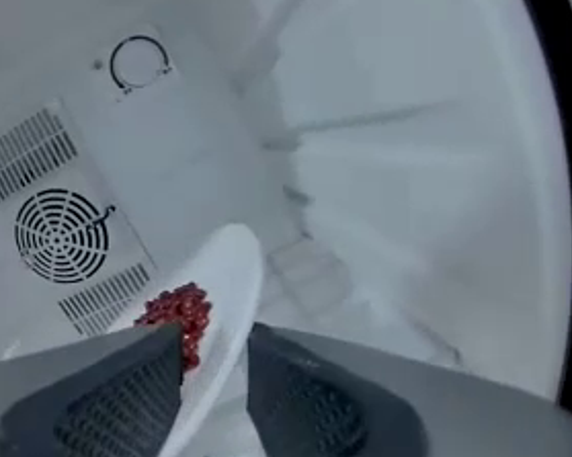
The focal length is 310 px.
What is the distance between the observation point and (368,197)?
0.111m

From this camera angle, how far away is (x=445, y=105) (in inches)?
2.29

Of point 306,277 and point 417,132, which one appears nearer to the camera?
point 417,132

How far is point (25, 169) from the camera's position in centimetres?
18.5

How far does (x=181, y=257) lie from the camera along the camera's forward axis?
24.2 centimetres

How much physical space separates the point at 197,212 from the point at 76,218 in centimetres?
9.6

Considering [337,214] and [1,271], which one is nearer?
[337,214]

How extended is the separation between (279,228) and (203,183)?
0.069m

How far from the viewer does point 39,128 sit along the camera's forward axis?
7.11 inches

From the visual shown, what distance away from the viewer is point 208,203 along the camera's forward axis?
235 millimetres

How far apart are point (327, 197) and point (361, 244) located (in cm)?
2.8

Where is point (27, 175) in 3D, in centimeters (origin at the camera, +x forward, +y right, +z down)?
(18.7, -20.1, -3.6)

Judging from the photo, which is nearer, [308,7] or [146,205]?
[308,7]

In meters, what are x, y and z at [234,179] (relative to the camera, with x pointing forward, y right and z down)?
(0.233, -0.039, -0.037)

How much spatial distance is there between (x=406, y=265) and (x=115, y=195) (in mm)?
204

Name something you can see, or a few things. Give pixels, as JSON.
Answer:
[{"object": "white plate", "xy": [214, 322]}]

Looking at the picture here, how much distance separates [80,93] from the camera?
18.3 centimetres

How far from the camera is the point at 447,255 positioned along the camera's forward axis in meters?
0.085
